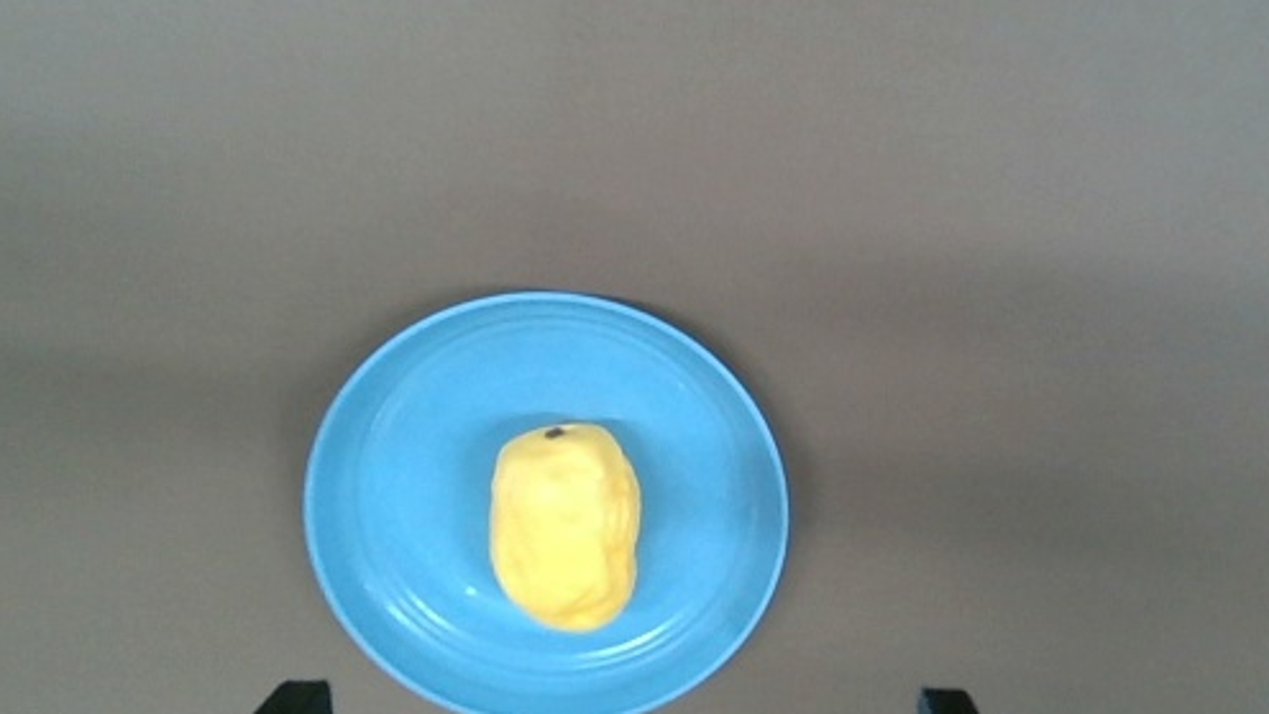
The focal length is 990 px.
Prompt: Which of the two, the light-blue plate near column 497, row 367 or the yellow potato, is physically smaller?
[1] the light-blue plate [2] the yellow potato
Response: [2]

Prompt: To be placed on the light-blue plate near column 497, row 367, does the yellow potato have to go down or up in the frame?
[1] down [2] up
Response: [2]

